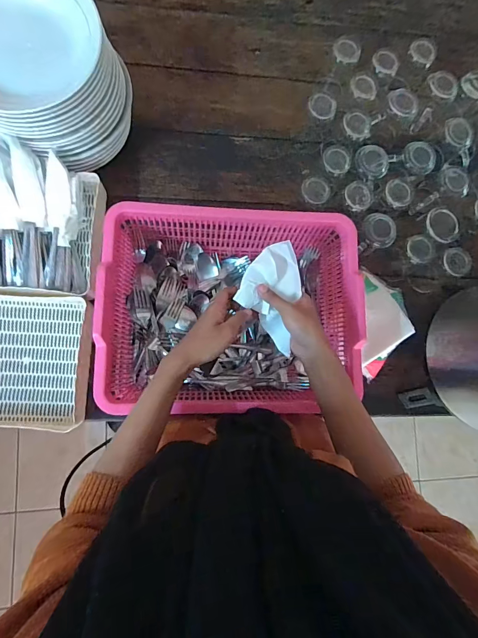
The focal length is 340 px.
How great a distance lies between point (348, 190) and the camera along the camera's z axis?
23.07 inches

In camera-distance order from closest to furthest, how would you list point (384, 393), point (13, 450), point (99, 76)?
point (99, 76) → point (384, 393) → point (13, 450)

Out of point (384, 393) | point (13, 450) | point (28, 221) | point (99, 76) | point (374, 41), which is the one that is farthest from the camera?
point (13, 450)

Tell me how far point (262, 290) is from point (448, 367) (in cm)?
30.6

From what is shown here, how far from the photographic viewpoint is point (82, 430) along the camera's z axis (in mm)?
1075

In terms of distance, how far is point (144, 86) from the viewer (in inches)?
25.68

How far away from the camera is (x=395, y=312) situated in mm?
611

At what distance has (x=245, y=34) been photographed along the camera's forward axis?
0.710 metres

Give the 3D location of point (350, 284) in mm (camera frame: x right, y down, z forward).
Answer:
(174, -53, 530)

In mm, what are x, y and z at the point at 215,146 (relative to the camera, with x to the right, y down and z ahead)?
(-47, -337, 664)

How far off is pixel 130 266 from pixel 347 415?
1.323ft

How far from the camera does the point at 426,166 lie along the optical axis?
24.28 inches

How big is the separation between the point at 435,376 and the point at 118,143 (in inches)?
26.02

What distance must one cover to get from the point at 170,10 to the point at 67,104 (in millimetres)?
399

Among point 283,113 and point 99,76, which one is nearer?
point 99,76

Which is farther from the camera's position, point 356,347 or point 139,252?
point 139,252

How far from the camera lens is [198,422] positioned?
1.483 ft

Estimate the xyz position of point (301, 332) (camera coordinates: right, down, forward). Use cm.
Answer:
(8.1, 1.8, 44.2)

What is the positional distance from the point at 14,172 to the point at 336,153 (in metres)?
0.537

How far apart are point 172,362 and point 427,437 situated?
130.8 centimetres

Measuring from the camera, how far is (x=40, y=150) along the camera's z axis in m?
0.516

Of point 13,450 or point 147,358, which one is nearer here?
point 147,358

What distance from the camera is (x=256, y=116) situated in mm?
671
